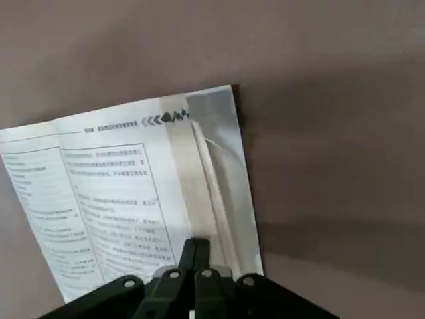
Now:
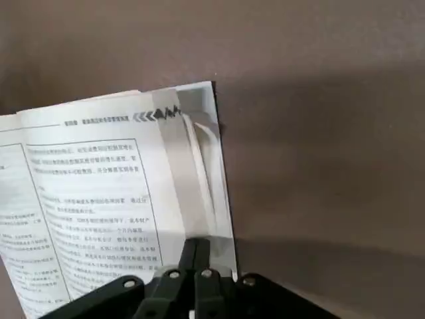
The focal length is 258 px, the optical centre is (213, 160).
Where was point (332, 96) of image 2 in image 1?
[339, 94]
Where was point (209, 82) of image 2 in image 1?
[228, 85]
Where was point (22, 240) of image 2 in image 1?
[62, 233]
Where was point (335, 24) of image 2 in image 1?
[339, 32]
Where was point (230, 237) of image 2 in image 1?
[252, 223]
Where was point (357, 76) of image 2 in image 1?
[360, 76]
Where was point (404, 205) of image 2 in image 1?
[406, 186]
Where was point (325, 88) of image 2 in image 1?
[332, 87]
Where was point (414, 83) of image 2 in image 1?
[409, 80]
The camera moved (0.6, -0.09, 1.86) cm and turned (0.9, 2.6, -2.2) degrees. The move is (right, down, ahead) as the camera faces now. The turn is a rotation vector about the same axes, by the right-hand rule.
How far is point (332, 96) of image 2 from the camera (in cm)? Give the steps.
Match in image 1: (339, 94)
Lens distortion: small
Corrected for the turn = (339, 94) rotated by (-0.9, -2.6, 2.2) degrees = (327, 104)
Parallax in y = 104 - 96 = 8 px, too small to triangulate
Depth by eye ≈ 10.5 cm
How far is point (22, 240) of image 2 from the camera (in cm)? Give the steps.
Match in image 1: (62, 233)
Lens distortion: small
Corrected for the turn = (62, 233) rotated by (-0.9, -2.6, 2.2) degrees = (42, 233)
Parallax in x = 42 - 22 = 20 px
Pixels from centre = 42 - 213 = -171 px
Depth = (focal length * move right - pixels from centre * move ahead) / parallax = (258 * 0.6 - (-171) * 1.86) / 20 = (154.8 - (-318.06)) / 20 = 472.86 / 20 = 23.6 cm
